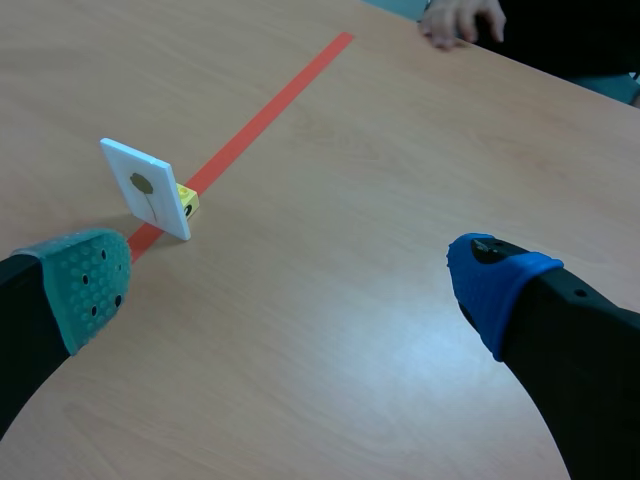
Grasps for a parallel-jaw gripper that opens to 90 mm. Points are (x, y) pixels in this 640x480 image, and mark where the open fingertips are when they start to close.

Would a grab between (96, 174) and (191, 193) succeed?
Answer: Yes

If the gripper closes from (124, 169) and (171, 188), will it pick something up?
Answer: No

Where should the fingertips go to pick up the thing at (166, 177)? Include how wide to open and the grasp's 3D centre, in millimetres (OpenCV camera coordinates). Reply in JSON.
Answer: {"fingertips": [[87, 174], [201, 191]], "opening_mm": 89, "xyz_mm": [-141, -43, 301]}

